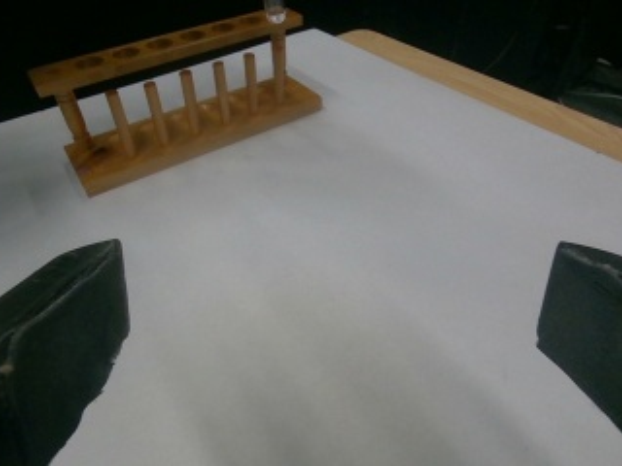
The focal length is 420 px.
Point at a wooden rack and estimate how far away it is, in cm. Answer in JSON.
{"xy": [119, 156], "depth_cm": 36.2}
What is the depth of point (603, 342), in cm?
7.2
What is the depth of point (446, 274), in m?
0.277
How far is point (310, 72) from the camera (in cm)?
50.3
